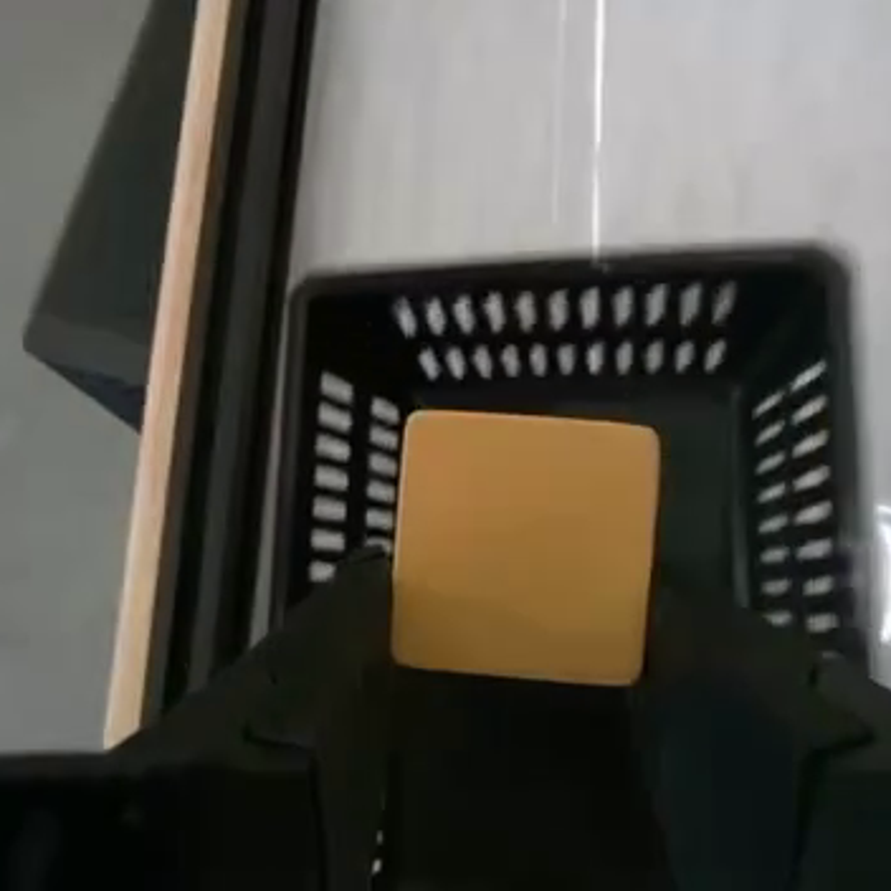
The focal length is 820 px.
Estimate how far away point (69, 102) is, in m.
1.323
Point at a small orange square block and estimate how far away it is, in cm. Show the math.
Pixel: (525, 487)
Edge pixels: (513, 678), (535, 418)
Span in the image = √((535 - 513)² + (678 - 418)²) = 261 px
True span ≈ 3.1 cm
Distance = focal length · true span / span in the image = 820 · 3.1 / 261 = 9.7 cm
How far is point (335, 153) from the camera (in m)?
0.217
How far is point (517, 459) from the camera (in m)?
0.097
